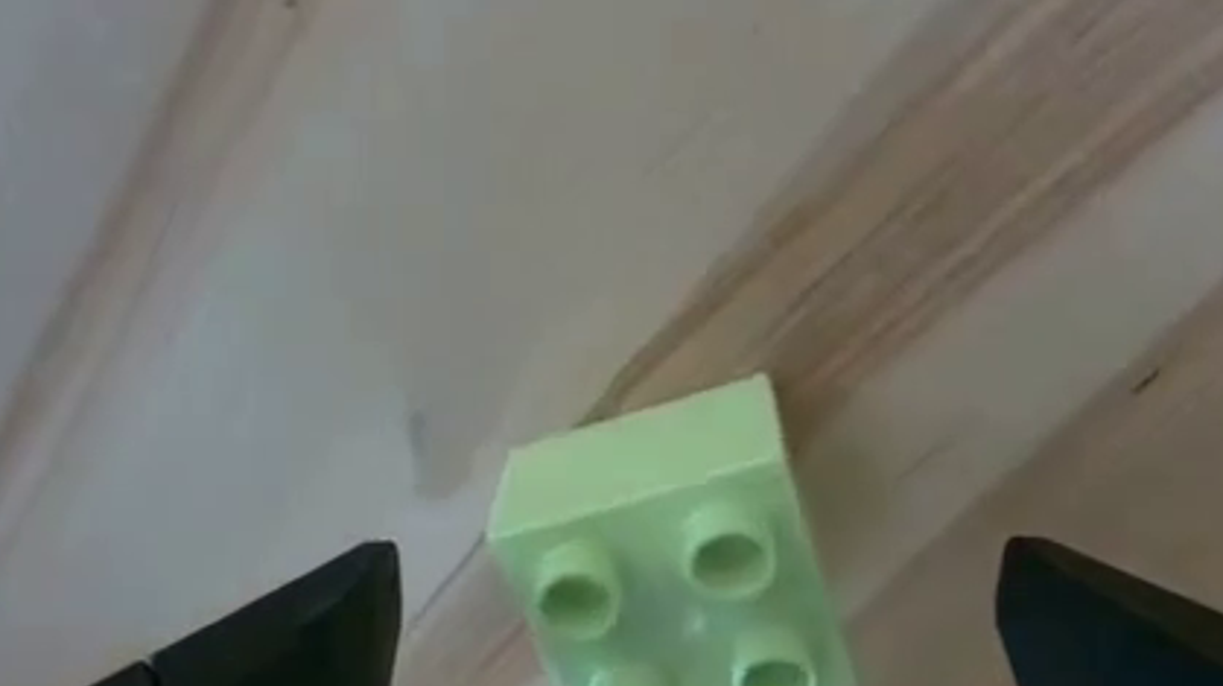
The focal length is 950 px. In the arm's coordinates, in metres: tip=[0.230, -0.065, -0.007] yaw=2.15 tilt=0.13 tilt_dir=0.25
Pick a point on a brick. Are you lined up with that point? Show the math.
Brick: pixel (675, 605)
Going straight down, the gripper lands at: (708, 576)
Offset right in the image ≈ -0.004 m
Offset up in the image ≈ 0.005 m (measured in the arm's xy plane; from this camera angle, the point appears below the landing spot)
Image right, in the arm's axes = (cos(yaw), sin(yaw)) = (cos(2.15), sin(2.15)) = (-0.547, 0.837)
Image up, in the arm's axes = (-sin(yaw), cos(yaw)) = (-0.837, -0.547)
Move = offset right * image right + offset up * image up = -0.004 * (-0.547, 0.837) + 0.005 * (-0.837, -0.547) = (-0.002, -0.006) m
Target = tip + move = (0.230, -0.065) + (-0.002, -0.006) = (0.228, -0.071) m
Distance to move = sqrt((-0.002)^2 + (-0.006)^2) = 0.006 m
Lined up (within 0.02 m)? 0.006 < 0.02, so yes
